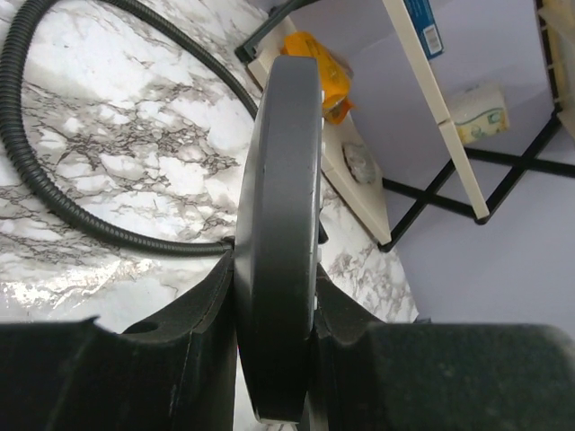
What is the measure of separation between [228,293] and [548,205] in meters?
0.910

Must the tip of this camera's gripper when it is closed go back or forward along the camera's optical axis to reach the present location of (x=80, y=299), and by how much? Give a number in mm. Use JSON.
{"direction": "forward", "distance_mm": 94}

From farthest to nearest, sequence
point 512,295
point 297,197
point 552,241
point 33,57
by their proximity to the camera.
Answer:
1. point 512,295
2. point 552,241
3. point 33,57
4. point 297,197

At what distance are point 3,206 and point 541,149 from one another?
2.906 ft

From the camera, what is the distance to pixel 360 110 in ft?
3.111

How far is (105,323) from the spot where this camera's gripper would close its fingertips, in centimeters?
17.3

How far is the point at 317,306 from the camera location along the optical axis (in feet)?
0.304

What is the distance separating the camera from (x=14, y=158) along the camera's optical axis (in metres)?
0.229

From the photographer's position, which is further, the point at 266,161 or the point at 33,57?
the point at 33,57

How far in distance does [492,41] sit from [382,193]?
426 mm

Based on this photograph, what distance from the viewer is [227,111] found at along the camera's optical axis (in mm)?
464

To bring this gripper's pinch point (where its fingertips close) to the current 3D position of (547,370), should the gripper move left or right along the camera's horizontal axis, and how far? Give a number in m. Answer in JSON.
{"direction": "right", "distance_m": 0.030}

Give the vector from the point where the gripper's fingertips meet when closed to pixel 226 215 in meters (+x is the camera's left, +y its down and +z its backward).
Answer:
(0.065, -0.023, -0.249)

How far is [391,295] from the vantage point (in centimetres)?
77.3

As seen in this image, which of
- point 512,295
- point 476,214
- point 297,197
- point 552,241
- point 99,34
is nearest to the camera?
point 297,197

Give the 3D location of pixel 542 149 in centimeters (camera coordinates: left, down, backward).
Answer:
(-53.0, -14.8, -73.1)

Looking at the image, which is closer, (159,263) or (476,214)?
(159,263)

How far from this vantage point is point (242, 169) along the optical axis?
45.1cm

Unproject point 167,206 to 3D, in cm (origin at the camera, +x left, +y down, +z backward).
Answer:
(11.6, -1.3, -33.2)

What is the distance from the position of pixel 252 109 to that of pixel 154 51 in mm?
156

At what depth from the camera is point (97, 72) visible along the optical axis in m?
0.312

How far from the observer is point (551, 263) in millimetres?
796

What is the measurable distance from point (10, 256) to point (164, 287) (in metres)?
0.115

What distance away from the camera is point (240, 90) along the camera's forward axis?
488mm

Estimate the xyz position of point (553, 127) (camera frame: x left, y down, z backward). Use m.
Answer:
(-0.554, -0.193, -0.730)

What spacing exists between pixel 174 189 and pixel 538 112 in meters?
0.812

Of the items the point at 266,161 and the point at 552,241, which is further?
the point at 552,241
